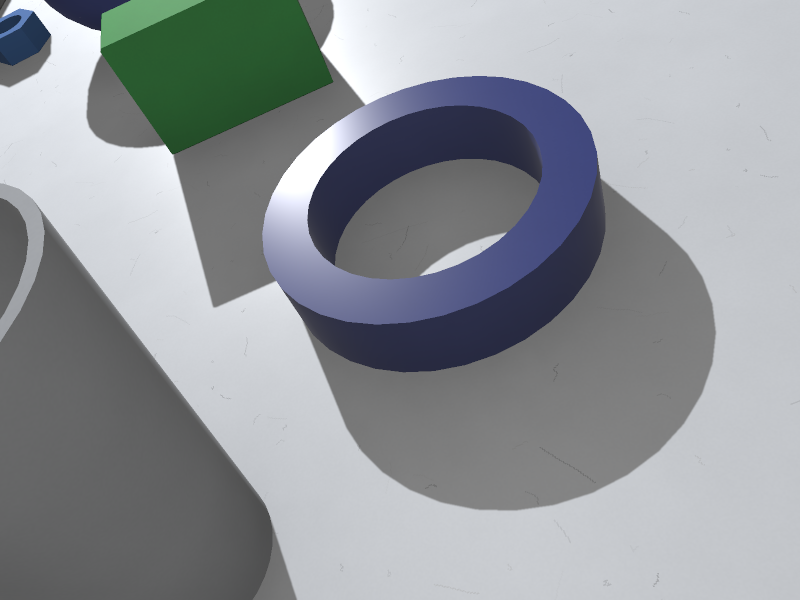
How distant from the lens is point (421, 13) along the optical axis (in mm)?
343

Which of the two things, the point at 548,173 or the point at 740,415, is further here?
the point at 548,173

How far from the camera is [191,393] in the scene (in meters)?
0.239

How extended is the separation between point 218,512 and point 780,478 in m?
0.127

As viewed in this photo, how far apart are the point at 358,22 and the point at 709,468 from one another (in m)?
0.268

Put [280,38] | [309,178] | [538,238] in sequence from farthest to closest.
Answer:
[280,38]
[309,178]
[538,238]

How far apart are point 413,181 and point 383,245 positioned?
0.031 meters

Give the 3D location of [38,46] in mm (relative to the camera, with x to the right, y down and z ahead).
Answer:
(-222, -156, 456)

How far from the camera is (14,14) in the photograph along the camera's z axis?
0.461 metres

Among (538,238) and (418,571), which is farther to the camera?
(538,238)

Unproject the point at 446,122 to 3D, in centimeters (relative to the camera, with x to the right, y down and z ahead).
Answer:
(1.6, -6.2, 25.8)

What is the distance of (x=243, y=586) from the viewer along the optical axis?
7.19 inches

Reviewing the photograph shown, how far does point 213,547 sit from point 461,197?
5.63 inches

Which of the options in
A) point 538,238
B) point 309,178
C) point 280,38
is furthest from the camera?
point 280,38

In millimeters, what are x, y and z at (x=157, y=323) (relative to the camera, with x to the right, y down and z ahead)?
(-87, 8, 265)

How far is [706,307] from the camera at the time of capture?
0.657 feet

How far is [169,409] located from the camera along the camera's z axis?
0.501ft

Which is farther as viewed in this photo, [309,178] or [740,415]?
[309,178]

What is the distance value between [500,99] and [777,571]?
0.159 m

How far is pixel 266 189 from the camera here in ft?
0.969

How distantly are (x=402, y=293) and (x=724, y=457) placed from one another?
90 millimetres

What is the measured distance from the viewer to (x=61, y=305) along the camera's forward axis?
0.398 feet

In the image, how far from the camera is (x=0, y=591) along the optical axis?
135 millimetres
